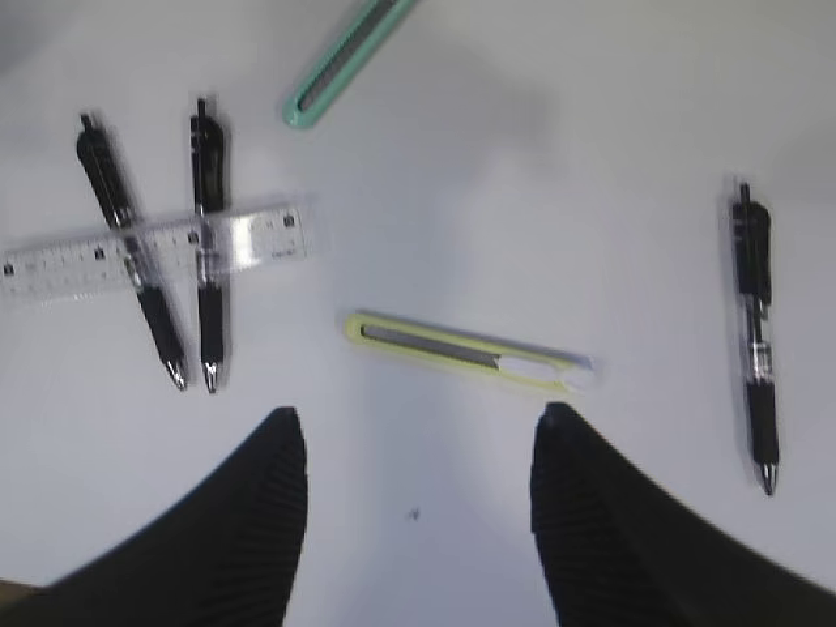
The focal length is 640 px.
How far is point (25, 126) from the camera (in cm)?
34.2
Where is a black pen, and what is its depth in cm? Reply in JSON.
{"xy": [750, 216], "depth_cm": 30.2}
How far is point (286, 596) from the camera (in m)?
0.10
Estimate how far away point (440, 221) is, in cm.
32.4
